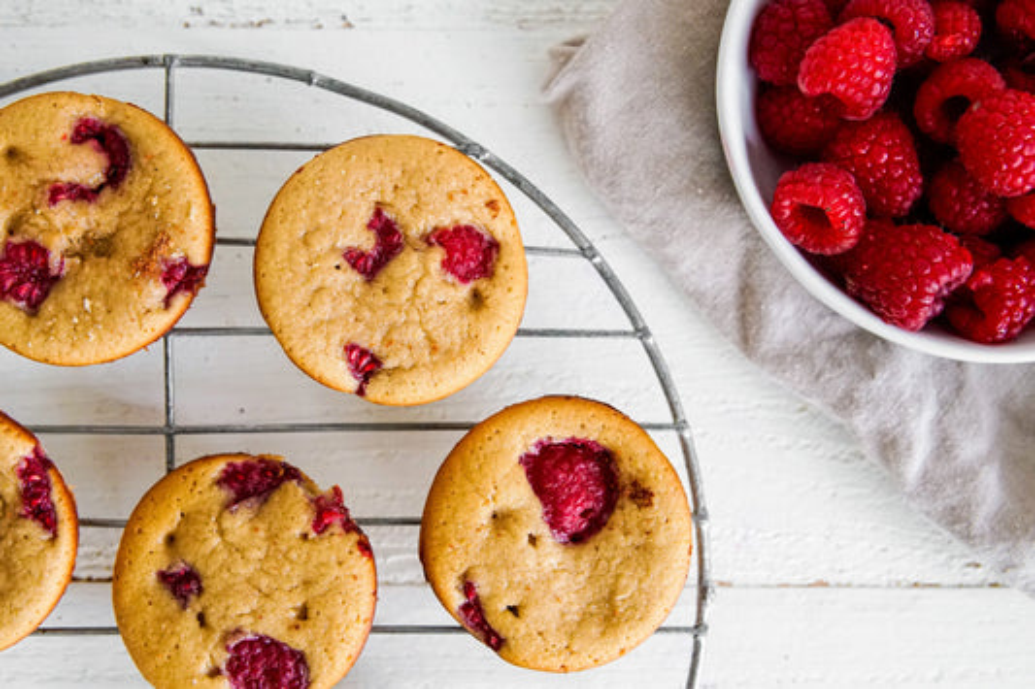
Input: would the raspberry muffin at (391,270) be more than 5.5 inches across
Reply YES or NO.
Output: NO.
Input: Determine the physical width of the fresh red raspberry at (905,270).
Output: About 1.0 inches.
Input: Give the depth of the fresh red raspberry at (905,270) relative to the camera.
Output: About 13.4 inches.
